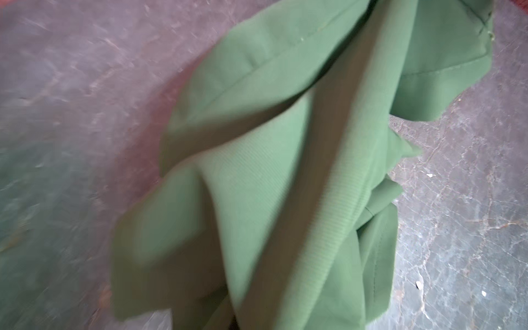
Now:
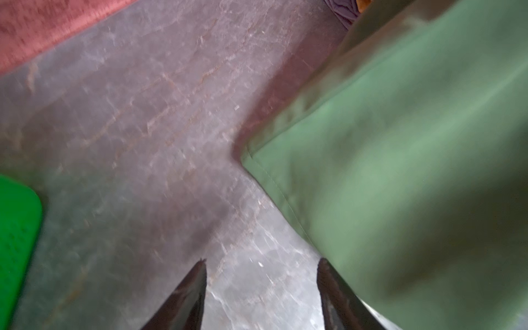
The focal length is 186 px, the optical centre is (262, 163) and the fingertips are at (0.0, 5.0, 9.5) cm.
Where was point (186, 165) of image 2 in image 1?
[130, 122]
